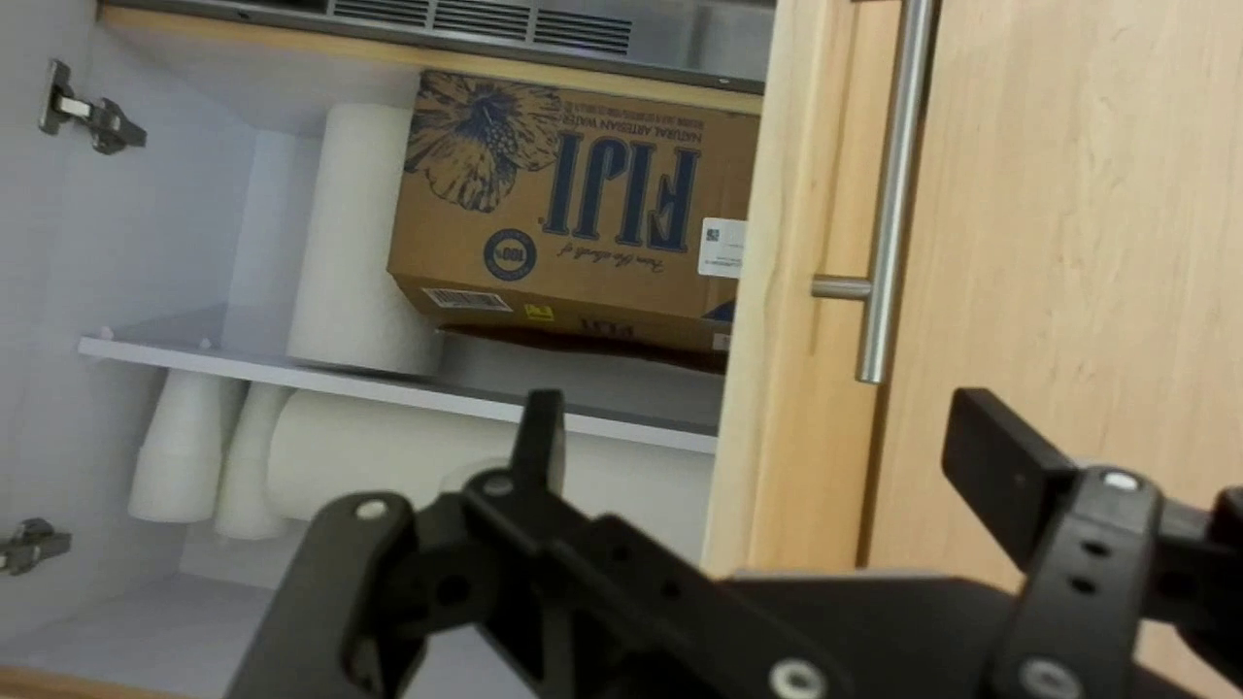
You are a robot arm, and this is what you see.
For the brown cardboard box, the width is 269 millimeters.
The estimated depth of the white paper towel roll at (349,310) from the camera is 740 millimeters.
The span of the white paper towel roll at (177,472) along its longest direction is 152 millimeters.
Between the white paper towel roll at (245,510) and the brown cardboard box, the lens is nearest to the brown cardboard box.
